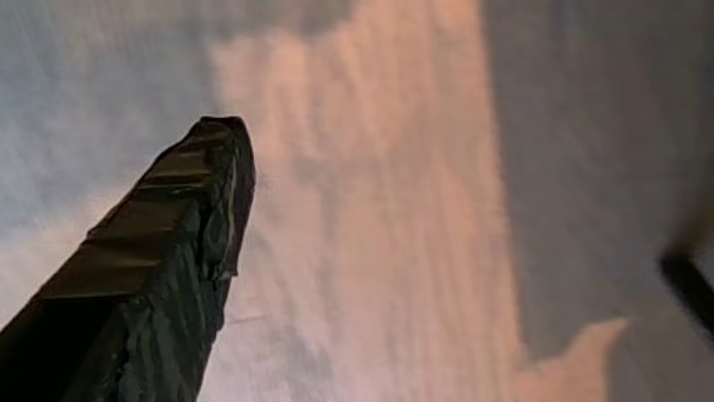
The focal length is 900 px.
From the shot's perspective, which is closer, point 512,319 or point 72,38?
point 72,38

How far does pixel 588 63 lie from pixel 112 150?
229mm

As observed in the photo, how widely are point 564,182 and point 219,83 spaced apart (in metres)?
0.180

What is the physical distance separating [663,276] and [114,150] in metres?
0.298

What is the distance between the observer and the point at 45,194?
0.443 meters

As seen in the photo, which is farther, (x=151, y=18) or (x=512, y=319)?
(x=512, y=319)

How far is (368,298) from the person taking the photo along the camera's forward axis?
485mm

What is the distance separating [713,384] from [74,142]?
1.301ft

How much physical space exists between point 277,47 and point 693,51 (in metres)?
0.205

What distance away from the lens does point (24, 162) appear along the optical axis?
17.12 inches

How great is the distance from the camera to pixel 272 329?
49.0 centimetres

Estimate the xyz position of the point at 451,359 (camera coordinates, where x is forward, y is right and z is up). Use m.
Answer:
(0.510, 0.055, -0.091)

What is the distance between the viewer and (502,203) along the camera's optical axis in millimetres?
464

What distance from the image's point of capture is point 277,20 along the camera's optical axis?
41.1 centimetres

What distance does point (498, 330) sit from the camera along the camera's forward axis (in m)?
0.504

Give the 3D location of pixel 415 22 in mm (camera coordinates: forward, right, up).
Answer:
(416, 28, 82)

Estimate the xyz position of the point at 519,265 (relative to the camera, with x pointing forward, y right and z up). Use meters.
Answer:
(0.484, 0.090, -0.035)

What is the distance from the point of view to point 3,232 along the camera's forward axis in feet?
1.477

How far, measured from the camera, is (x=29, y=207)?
1.460 ft

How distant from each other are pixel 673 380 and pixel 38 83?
0.390 m
